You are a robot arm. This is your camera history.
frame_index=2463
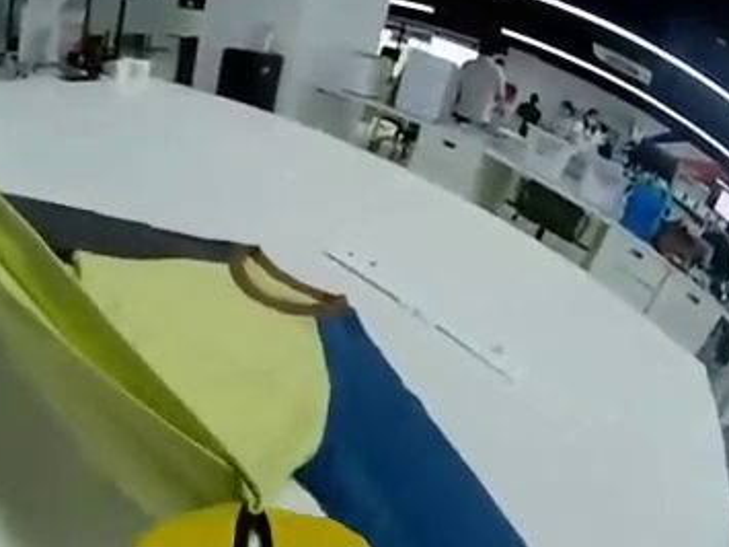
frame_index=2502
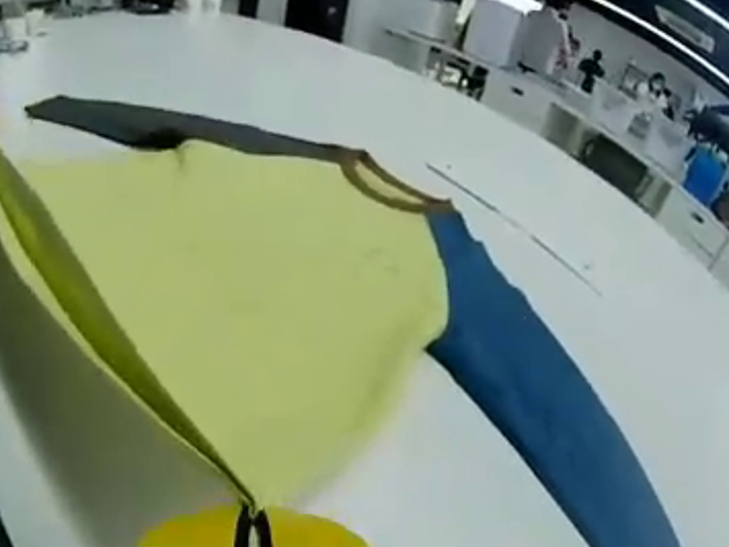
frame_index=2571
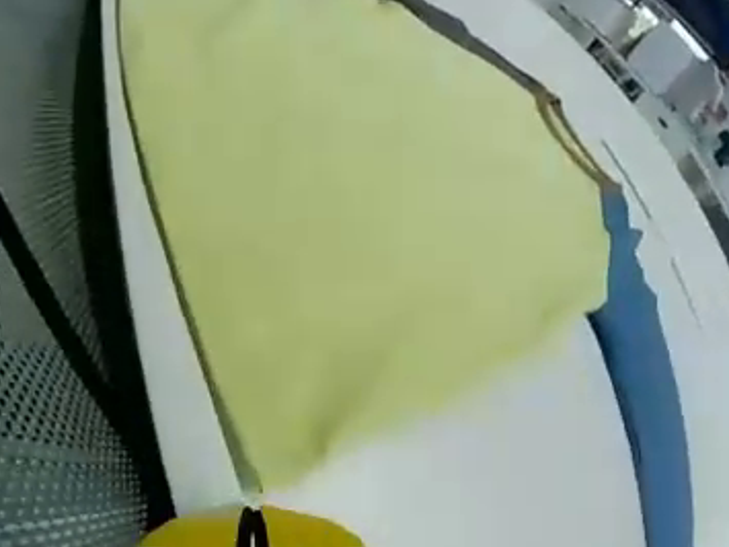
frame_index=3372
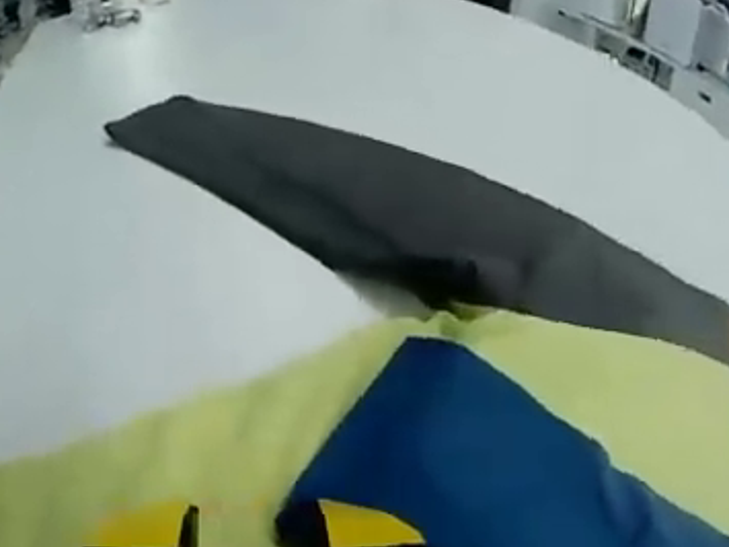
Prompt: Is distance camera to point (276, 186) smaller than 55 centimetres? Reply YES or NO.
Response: YES

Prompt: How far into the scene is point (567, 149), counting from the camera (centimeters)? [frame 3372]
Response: 33.6 centimetres

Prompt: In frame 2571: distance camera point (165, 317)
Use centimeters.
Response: 13.4 centimetres

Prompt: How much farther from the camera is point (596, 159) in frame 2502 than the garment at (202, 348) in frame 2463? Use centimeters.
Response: 248.0 centimetres

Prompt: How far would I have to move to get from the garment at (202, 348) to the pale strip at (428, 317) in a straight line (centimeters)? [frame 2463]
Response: 27.3 centimetres

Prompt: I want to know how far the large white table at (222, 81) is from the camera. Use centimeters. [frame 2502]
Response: 68.6 centimetres

